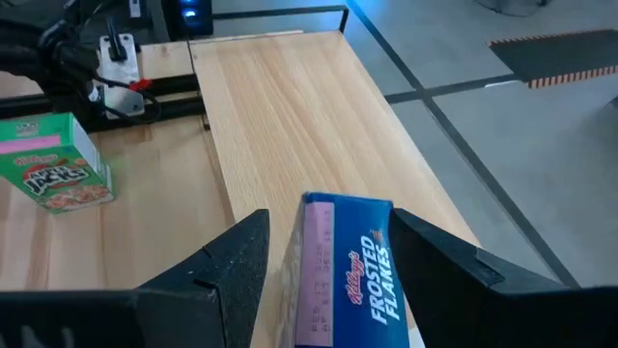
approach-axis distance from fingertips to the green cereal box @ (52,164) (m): 0.201
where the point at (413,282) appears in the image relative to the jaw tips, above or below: below
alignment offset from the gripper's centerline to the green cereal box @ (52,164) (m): left by 0.270, then down by 0.050
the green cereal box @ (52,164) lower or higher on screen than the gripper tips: higher
